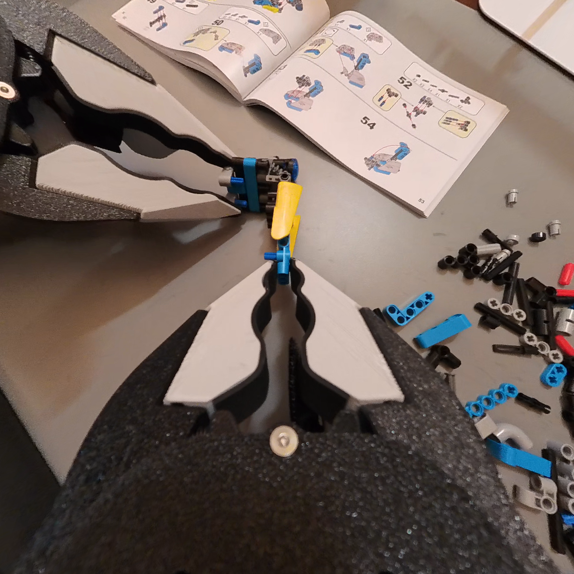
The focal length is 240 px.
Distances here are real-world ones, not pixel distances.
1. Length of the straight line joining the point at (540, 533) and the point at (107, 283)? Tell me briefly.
Around 30.3 centimetres.
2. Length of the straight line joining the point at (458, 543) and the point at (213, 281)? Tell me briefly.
Around 16.4 centimetres.
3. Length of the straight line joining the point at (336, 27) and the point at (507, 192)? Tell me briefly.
Around 20.3 centimetres.
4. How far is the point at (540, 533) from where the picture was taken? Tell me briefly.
12.8 centimetres, roughly.
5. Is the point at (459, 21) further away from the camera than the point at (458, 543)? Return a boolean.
True
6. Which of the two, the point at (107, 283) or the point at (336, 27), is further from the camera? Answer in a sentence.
The point at (336, 27) is the more distant one.
